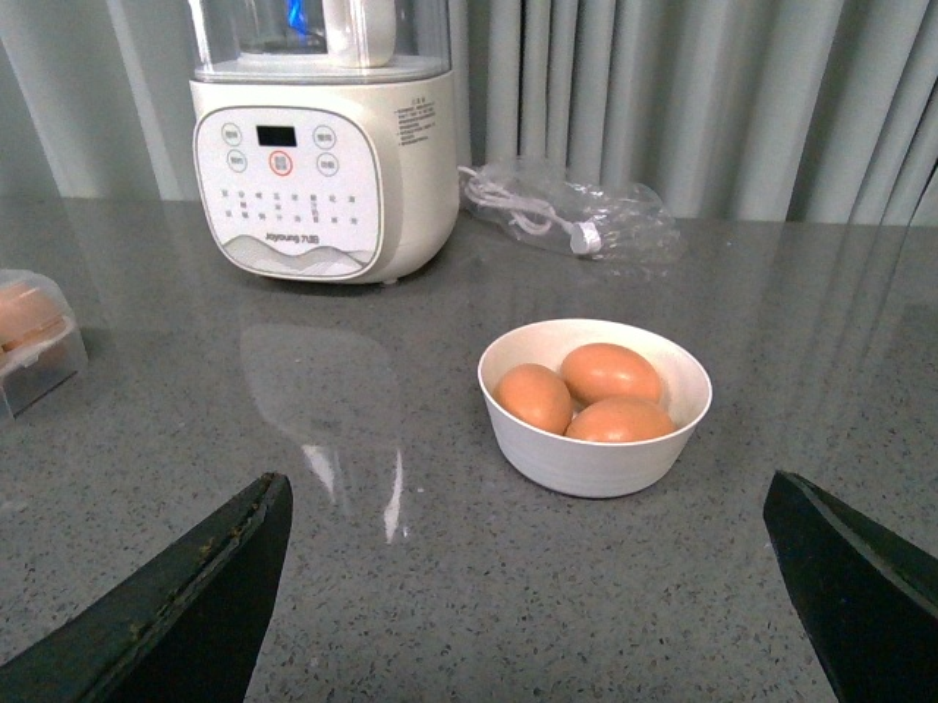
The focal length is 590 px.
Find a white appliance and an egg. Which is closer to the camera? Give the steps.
White appliance: pixel (324, 142), depth ≈ 41.5 cm
Egg: pixel (532, 391), depth ≈ 29.9 cm
Compare the depths: 29.9 < 41.5
Closer to the camera: egg
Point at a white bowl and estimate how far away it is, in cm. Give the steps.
Pixel: (575, 467)
Endpoints: (488, 408), (708, 408)
Span in the image = 708 - 488 = 220 px
Real span ≈ 10.7 cm
Distance from the camera = focal length × real span / span in the image = 590 × 10.7 / 220 = 28.7 cm
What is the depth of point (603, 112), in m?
0.634
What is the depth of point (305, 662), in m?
0.218
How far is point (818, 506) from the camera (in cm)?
8.7
